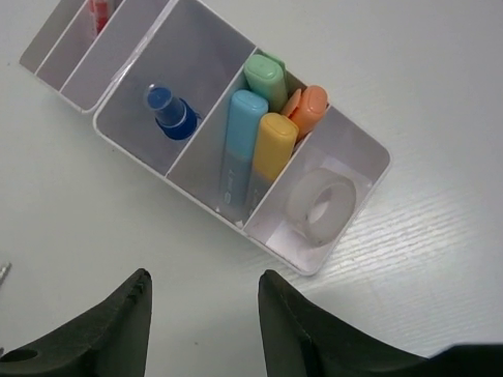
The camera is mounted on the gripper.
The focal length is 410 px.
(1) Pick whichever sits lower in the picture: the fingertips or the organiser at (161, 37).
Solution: In the picture, the fingertips appear lower than the organiser at (161, 37).
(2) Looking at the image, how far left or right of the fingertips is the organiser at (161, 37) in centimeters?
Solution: I'd say 2.4 centimeters left.
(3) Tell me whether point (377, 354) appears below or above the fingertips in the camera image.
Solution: Point (377, 354) appears below the fingertips in the camera image.
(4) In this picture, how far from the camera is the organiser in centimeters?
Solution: It's about 23.1 centimeters away.
